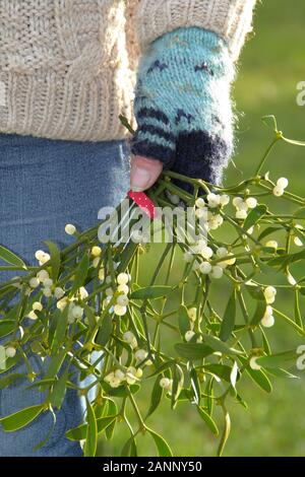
The knitted mitten at (186, 103) lies at roughly 1.51 m from the camera.
The range from the camera to the green leaf at (90, 431) is 1.40 m.
Between the surface at (80, 147) and the surface at (208, 346), the greater distance from the camera belongs to the surface at (80, 147).
The straight-line distance between the surface at (208, 346) and the knitted mitten at (186, 103) is 0.28 m.
From where the picture was taken, the surface at (0, 19) is about 1.55 m away.
In the real scene, the red ribbon at (143, 203) and the green leaf at (90, 431) are separated by 0.23 m, point to point.
